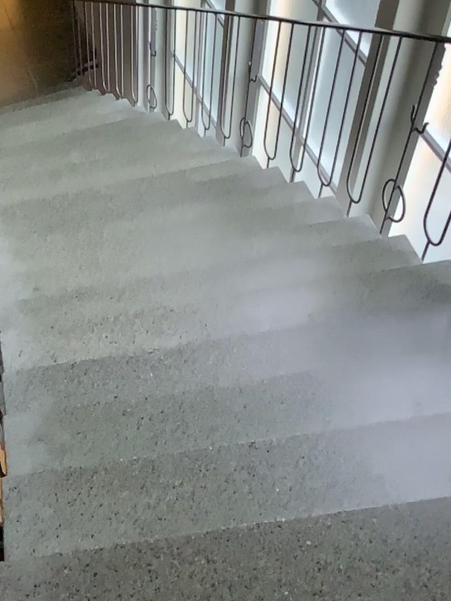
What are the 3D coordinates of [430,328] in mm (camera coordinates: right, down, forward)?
(630, 86, 2847)

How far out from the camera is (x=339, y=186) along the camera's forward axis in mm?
4313

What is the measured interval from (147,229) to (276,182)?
0.90m

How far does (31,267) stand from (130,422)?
154 cm

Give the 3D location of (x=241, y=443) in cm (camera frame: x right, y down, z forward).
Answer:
(4, 35, 223)

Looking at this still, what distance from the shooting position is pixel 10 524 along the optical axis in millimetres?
1971

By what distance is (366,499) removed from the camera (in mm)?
2022

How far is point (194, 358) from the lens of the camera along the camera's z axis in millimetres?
2741

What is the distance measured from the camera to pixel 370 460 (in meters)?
2.14

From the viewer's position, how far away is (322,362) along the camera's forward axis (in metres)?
2.66

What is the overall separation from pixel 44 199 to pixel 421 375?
9.06ft

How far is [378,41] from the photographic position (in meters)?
3.91

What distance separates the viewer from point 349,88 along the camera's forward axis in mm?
4361

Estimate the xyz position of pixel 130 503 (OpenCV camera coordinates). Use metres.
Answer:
(-0.21, 0.45, 2.00)

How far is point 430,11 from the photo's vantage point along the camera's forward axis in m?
3.80

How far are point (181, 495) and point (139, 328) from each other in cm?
107
